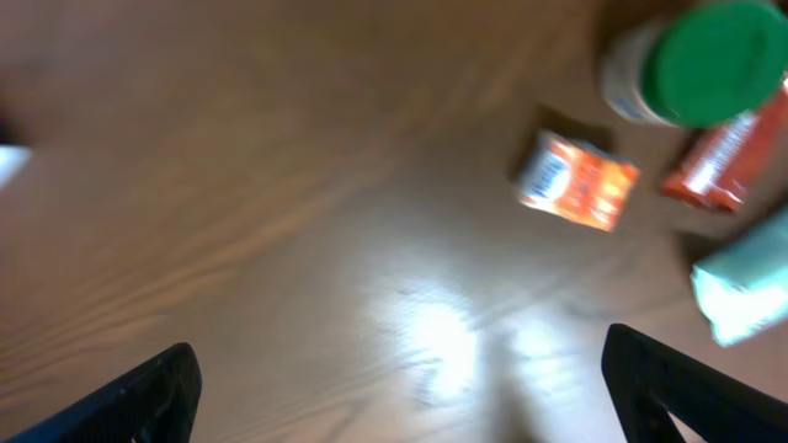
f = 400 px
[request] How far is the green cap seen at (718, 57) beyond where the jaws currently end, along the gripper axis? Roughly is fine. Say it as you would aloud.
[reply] one hundred fifty-five millimetres
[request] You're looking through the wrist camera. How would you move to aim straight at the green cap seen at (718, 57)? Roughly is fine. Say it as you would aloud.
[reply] one hundred seventy-two millimetres right / sixty-three millimetres up
